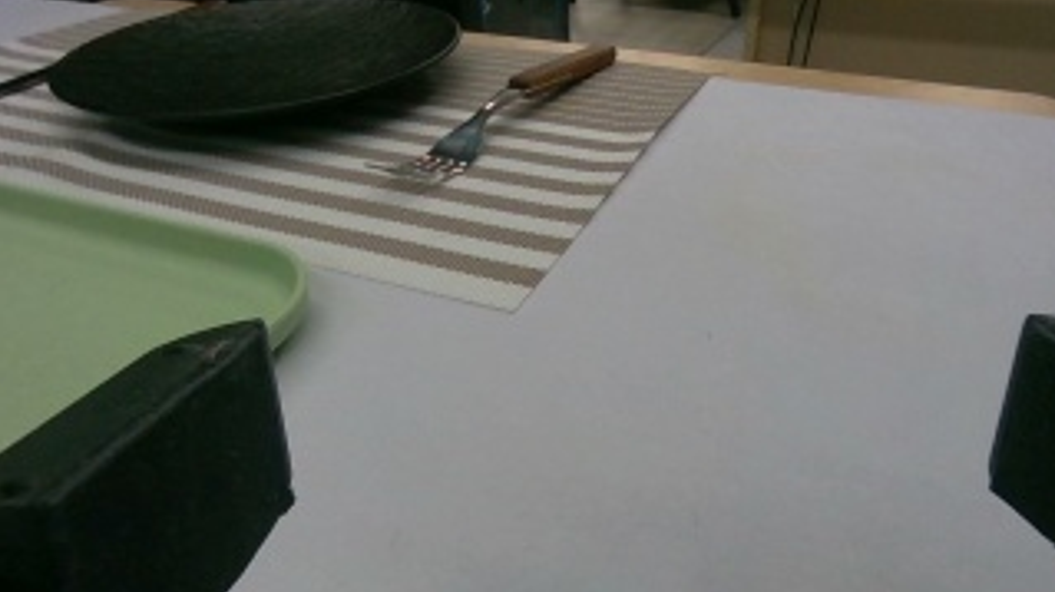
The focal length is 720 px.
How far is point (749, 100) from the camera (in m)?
0.372
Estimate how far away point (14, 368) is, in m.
0.208
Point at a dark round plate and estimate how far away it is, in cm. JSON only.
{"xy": [256, 54], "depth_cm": 42.2}
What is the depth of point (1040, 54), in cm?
125.7
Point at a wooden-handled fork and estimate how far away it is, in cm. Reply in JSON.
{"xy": [560, 67], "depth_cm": 38.0}
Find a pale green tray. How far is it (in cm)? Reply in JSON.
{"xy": [38, 292], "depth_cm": 23.9}
